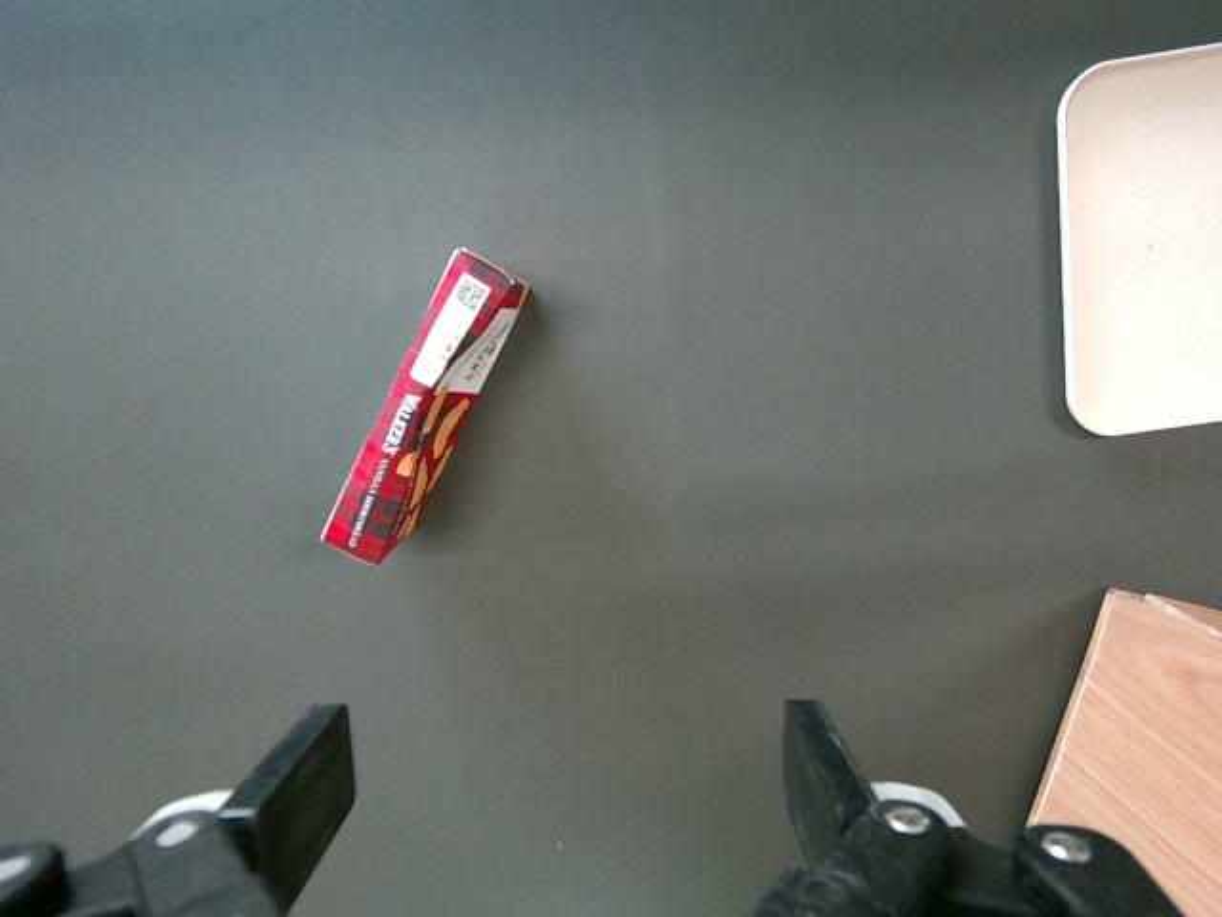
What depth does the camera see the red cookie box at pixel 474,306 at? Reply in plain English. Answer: The range from the camera to the red cookie box at pixel 474,306 is 44.5 centimetres.
